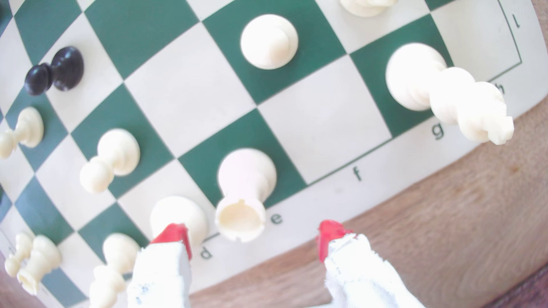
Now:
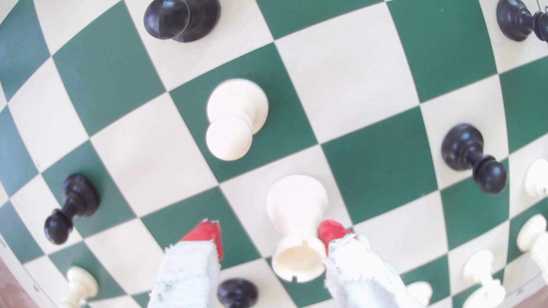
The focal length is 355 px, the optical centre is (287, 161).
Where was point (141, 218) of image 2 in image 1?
[15, 16]
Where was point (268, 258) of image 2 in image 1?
[87, 11]
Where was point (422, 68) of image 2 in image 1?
out of view
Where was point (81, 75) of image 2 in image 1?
out of view
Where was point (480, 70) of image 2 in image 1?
out of view
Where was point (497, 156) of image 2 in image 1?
out of view
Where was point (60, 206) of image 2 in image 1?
out of view
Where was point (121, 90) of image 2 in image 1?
out of view
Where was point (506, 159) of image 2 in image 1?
out of view
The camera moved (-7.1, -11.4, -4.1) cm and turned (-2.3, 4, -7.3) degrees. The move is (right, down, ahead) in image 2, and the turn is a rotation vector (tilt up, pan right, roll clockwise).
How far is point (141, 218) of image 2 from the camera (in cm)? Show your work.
Same point in image 1: (15, 16)
Lens distortion: too large to triangulate
Estimated depth ≈ 12.7 cm
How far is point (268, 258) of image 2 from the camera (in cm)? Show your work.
Same point in image 1: (87, 11)
Lens distortion: too large to triangulate
Estimated depth ≈ 13.7 cm
